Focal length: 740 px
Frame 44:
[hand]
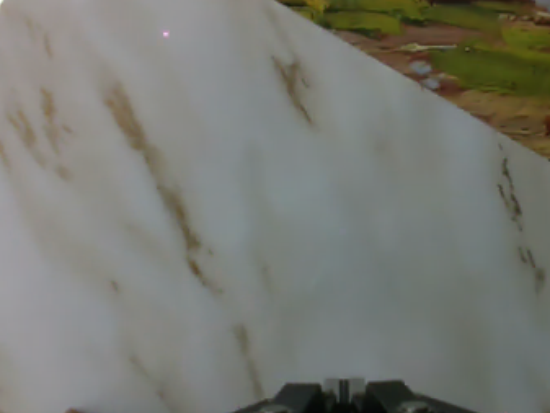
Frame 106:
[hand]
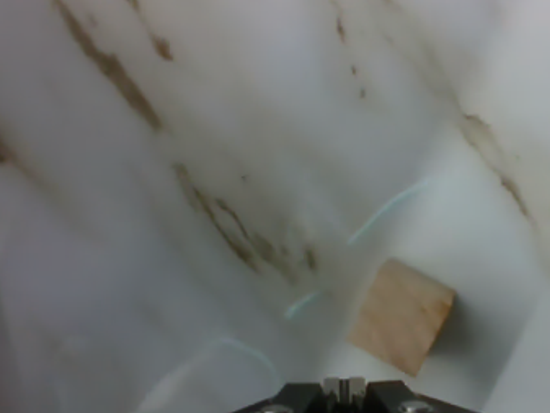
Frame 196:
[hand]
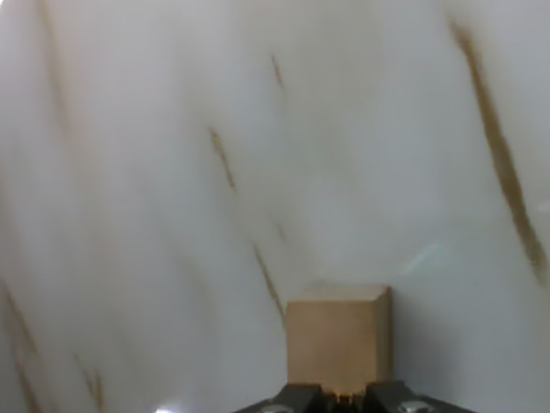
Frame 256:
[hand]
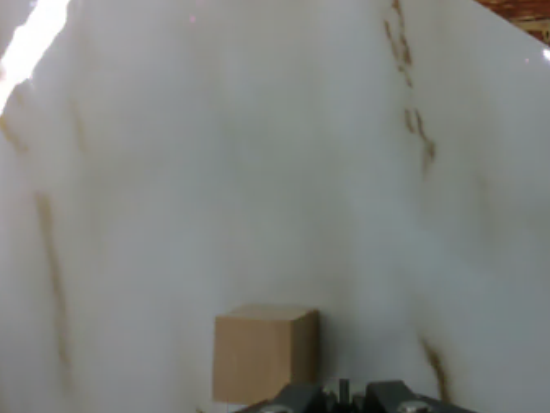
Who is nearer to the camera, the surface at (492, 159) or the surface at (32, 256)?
surface at (492, 159)

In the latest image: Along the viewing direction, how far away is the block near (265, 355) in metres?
0.262

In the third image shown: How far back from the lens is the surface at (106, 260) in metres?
0.294

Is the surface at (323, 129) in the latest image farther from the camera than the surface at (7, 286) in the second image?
no

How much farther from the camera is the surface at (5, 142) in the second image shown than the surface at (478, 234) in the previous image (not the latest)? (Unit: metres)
0.090

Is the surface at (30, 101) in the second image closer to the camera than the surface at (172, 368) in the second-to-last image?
no

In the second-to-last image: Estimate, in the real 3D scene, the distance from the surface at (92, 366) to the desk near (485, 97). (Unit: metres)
0.181

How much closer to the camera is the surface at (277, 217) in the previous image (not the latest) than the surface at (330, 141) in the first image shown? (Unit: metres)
0.131

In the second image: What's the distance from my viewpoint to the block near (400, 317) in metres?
0.269

